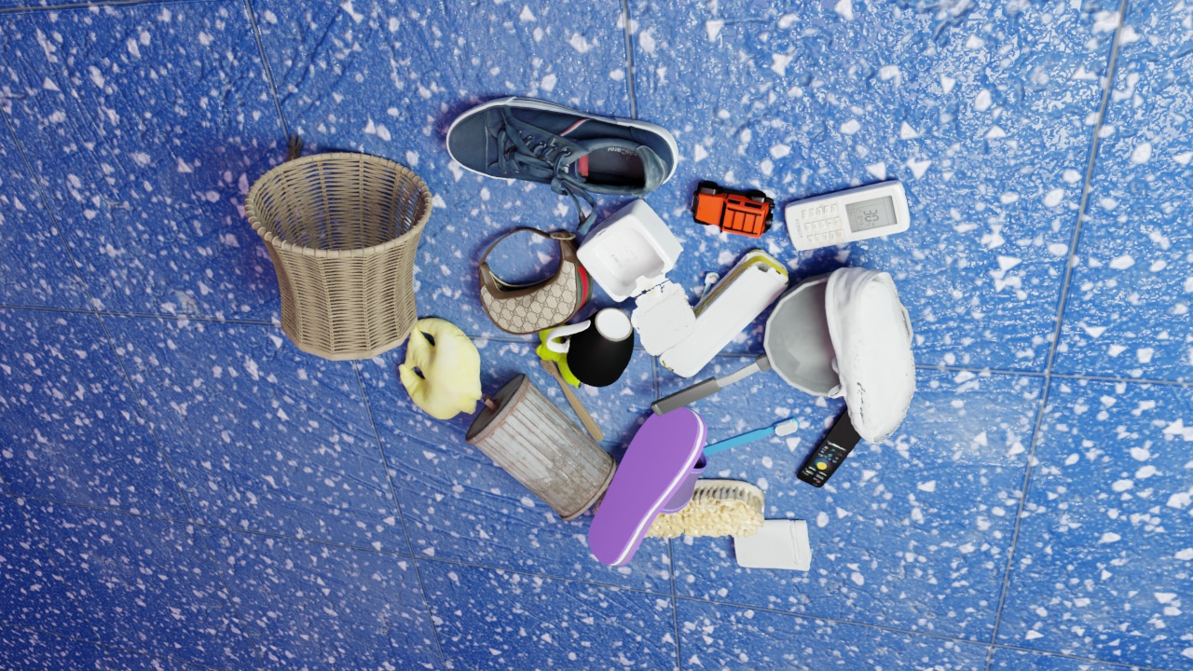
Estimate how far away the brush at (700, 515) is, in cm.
131.1
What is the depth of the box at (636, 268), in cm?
110.1
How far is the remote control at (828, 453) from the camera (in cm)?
119.3
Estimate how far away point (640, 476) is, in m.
1.208
